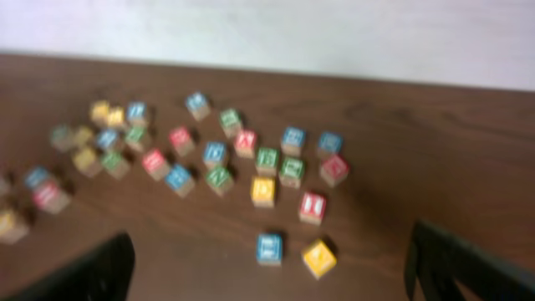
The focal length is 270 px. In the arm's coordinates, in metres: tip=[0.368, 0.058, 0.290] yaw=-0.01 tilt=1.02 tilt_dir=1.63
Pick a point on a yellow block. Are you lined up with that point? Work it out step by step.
Yellow block: at (318, 256)
Where the gripper would land if it went straight down: below the image
Error right in the image ≈ 0.039 m
Error up in the image ≈ 0.054 m
Image right, in the arm's axes = (cos(yaw), sin(yaw)) = (cos(-0.01), sin(-0.01)) = (1.000, -0.010)
Image up, in the arm's axes = (-sin(yaw), cos(yaw)) = (0.010, 1.000)
Move = error right × image right + error up × image up = 0.039 × (1.000, -0.010) + 0.054 × (0.010, 1.000) = (0.040, 0.054) m
New position = tip + move = (0.368, 0.058) + (0.040, 0.054) = (0.408, 0.112) m
Distance to move = √(0.040² + 0.054²) = 0.067 m
Lined up (within 0.02 m)? 0.067 ≥ 0.02, so no
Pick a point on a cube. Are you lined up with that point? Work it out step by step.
Cube: at (270, 241)
Where the gripper would land if it went straight down: below the image
Error right in the image ≈ -0.022 m
Error up in the image ≈ 0.075 m
Image right, in the arm's axes = (cos(yaw), sin(yaw)) = (cos(-0.01), sin(-0.01)) = (1.000, -0.010)
Image up, in the arm's axes = (-sin(yaw), cos(yaw)) = (0.010, 1.000)
Move = error right × image right + error up × image up = -0.022 × (1.000, -0.010) + 0.075 × (0.010, 1.000) = (-0.021, 0.075) m
New position = tip + move = (0.368, 0.058) + (-0.021, 0.075) = (0.347, 0.133) m
Distance to move = √((-0.021)² + 0.075²) = 0.078 m
Lined up (within 0.02 m)? 0.078 ≥ 0.02, so no
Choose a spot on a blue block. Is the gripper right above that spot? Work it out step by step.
Blue block: at (329, 143)
Where the gripper would land if it went straight down: below the image
Error right in the image ≈ 0.072 m
Error up in the image ≈ 0.221 m
Image right, in the arm's axes = (cos(yaw), sin(yaw)) = (cos(-0.01), sin(-0.01)) = (1.000, -0.010)
Image up, in the arm's axes = (-sin(yaw), cos(yaw)) = (0.010, 1.000)
Move = error right × image right + error up × image up = 0.072 × (1.000, -0.010) + 0.221 × (0.010, 1.000) = (0.074, 0.220) m
New position = tip + move = (0.368, 0.058) + (0.074, 0.220) = (0.442, 0.278) m
Distance to move = √(0.074² + 0.220²) = 0.232 m
Lined up (within 0.02 m)? 0.232 ≥ 0.02, so no
